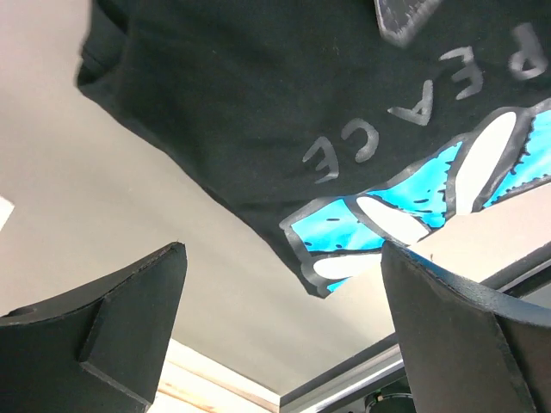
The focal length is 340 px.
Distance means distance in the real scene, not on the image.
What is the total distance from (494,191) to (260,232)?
167mm

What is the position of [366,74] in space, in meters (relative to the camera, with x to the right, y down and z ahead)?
(0.050, -0.077, 0.195)

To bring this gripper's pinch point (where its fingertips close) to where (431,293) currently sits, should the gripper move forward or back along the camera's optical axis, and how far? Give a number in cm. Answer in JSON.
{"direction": "back", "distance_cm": 5.2}

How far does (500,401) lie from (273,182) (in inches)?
7.34

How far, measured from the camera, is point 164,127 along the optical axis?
228mm

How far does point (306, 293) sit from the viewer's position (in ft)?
1.01

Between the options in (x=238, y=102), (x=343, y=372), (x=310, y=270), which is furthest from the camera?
(x=343, y=372)

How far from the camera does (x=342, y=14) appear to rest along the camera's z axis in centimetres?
18.2

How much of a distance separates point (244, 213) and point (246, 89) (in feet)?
0.30

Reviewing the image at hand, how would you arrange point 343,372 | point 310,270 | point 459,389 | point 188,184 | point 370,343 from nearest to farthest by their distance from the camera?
point 459,389 → point 188,184 → point 310,270 → point 370,343 → point 343,372

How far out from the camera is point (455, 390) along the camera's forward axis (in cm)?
8.4

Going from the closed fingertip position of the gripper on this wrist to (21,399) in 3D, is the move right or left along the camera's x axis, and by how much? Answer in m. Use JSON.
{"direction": "left", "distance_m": 0.049}

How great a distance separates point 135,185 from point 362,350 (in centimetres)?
27.3

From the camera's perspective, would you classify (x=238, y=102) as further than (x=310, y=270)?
No

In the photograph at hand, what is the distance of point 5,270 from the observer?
0.31 m

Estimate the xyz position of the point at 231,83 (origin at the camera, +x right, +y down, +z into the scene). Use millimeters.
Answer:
(-30, -77, 210)

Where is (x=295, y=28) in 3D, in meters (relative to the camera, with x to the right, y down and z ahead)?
(0.009, -0.102, 0.191)

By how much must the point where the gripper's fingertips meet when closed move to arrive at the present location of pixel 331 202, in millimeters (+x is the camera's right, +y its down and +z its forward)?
(36, -22, 95)

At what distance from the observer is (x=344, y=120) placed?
212 millimetres

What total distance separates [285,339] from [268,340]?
0.059 feet

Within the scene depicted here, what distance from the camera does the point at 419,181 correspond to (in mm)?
220

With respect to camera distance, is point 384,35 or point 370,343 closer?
point 384,35

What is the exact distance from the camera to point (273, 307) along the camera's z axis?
0.32 m

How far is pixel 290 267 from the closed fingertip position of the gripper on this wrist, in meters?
0.14

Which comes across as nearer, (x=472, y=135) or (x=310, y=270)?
(x=472, y=135)

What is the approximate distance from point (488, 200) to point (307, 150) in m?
0.13

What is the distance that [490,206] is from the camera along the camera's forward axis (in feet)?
0.83
